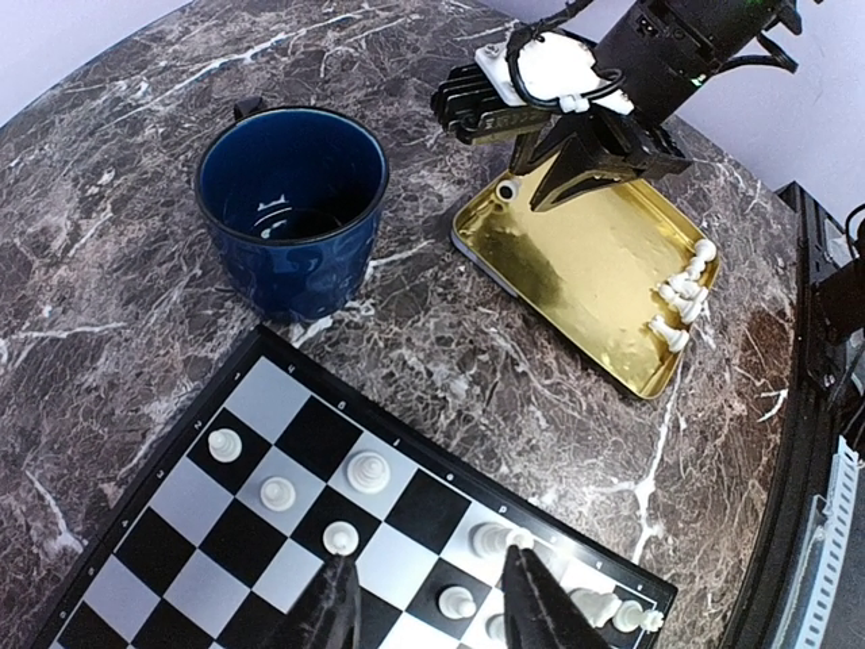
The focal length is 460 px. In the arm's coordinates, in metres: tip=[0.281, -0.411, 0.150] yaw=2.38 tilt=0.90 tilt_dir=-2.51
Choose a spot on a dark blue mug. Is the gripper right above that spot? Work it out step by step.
Dark blue mug: at (292, 179)
Going straight down, the gripper lands at: (377, 556)
Error right in the picture ≈ -0.057 m
Error up in the picture ≈ 0.196 m
Picture right, in the arm's axes = (cos(yaw), sin(yaw)) = (cos(2.38), sin(2.38)) = (-0.724, 0.690)
Picture up, in the arm's axes = (-sin(yaw), cos(yaw)) = (-0.690, -0.724)
Move = error right * picture right + error up * picture up = -0.057 * (-0.724, 0.690) + 0.196 * (-0.690, -0.724) = (-0.094, -0.181) m
Goal = tip + move = (0.281, -0.411) + (-0.094, -0.181) = (0.187, -0.592) m
Distance to move = sqrt((-0.094)^2 + (-0.181)^2) = 0.204 m
Lined up (within 0.02 m)? 0.204 >= 0.02, so no
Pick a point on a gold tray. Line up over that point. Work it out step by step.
Gold tray: at (587, 260)
Going straight down, the gripper lands at: (377, 556)
Error right in the picture ≈ 0.144 m
Error up in the picture ≈ 0.185 m
Picture right, in the arm's axes = (cos(yaw), sin(yaw)) = (cos(2.38), sin(2.38)) = (-0.724, 0.690)
Picture up, in the arm's axes = (-sin(yaw), cos(yaw)) = (-0.690, -0.724)
Move = error right * picture right + error up * picture up = 0.144 * (-0.724, 0.690) + 0.185 * (-0.690, -0.724) = (-0.232, -0.035) m
Goal = tip + move = (0.281, -0.411) + (-0.232, -0.035) = (0.049, -0.446) m
Distance to move = sqrt((-0.232)^2 + (-0.035)^2) = 0.235 m
Lined up before the move (within 0.02 m)? 0.235 >= 0.02, so no
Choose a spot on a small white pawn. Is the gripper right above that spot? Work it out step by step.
Small white pawn: at (223, 442)
Going straight down, the gripper lands at: (377, 556)
Error right in the picture ≈ -0.072 m
Error up in the picture ≈ 0.048 m
Picture right, in the arm's axes = (cos(yaw), sin(yaw)) = (cos(2.38), sin(2.38)) = (-0.724, 0.690)
Picture up, in the arm's axes = (-sin(yaw), cos(yaw)) = (-0.690, -0.724)
Move = error right * picture right + error up * picture up = -0.072 * (-0.724, 0.690) + 0.048 * (-0.690, -0.724) = (0.019, -0.084) m
Goal = tip + move = (0.281, -0.411) + (0.019, -0.084) = (0.300, -0.495) m
Distance to move = sqrt(0.019^2 + (-0.084)^2) = 0.086 m
Lined up (within 0.02 m)? 0.086 >= 0.02, so no
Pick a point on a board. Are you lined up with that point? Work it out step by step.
Board: at (193, 567)
Going straight down, the gripper lands at: (377, 556)
Error right in the picture ≈ -0.087 m
Error up in the picture ≈ -0.011 m
Picture right, in the arm's axes = (cos(yaw), sin(yaw)) = (cos(2.38), sin(2.38)) = (-0.724, 0.690)
Picture up, in the arm's axes = (-sin(yaw), cos(yaw)) = (-0.690, -0.724)
Move = error right * picture right + error up * picture up = -0.087 * (-0.724, 0.690) + (-0.011) * (-0.690, -0.724) = (0.071, -0.052) m
Goal = tip + move = (0.281, -0.411) + (0.071, -0.052) = (0.352, -0.463) m
Distance to move = sqrt(0.071^2 + (-0.052)^2) = 0.088 m
Lined up (within 0.02 m)? 0.088 >= 0.02, so no
